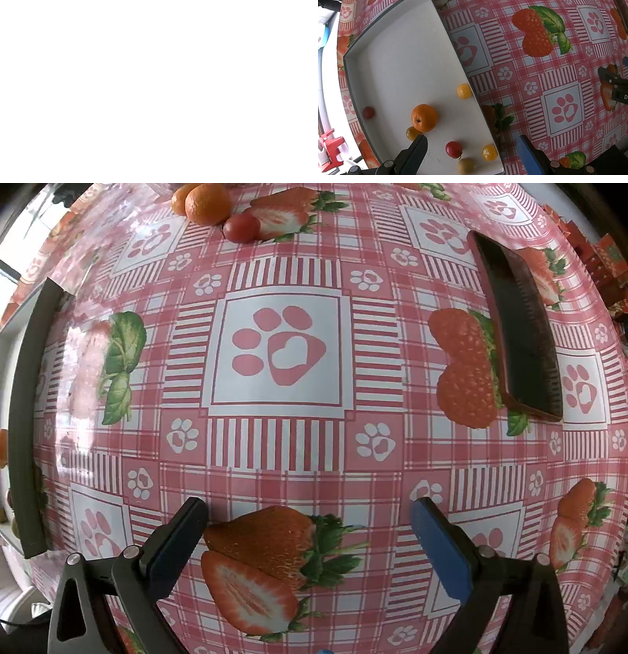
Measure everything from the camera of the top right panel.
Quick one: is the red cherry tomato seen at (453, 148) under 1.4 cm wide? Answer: No.
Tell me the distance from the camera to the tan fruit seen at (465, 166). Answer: About 18.2 cm.
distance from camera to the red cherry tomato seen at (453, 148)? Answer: About 18.2 cm.
